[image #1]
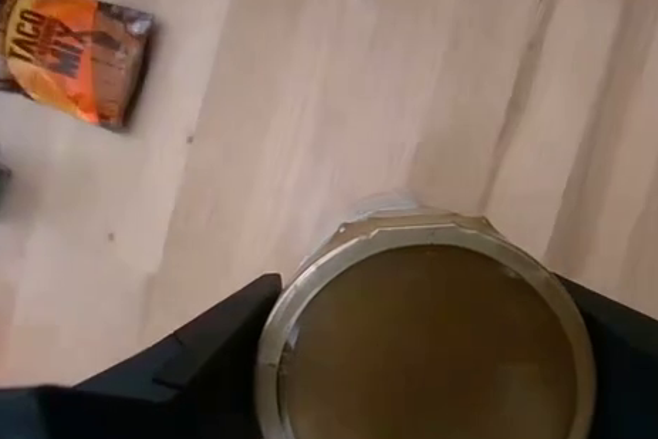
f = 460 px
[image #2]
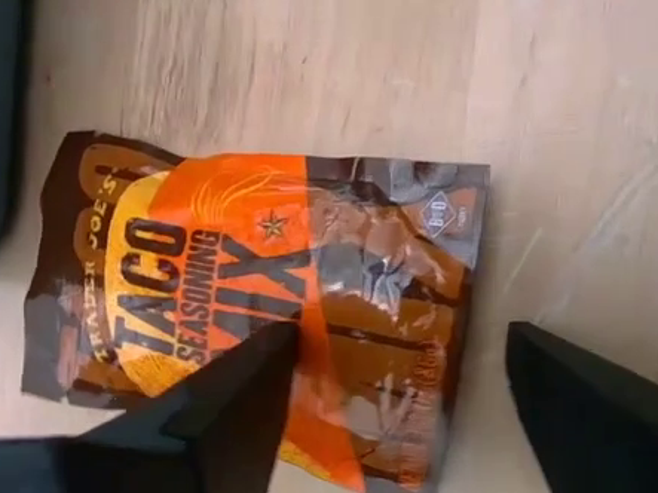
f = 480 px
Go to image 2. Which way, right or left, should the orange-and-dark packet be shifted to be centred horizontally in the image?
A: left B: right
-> B
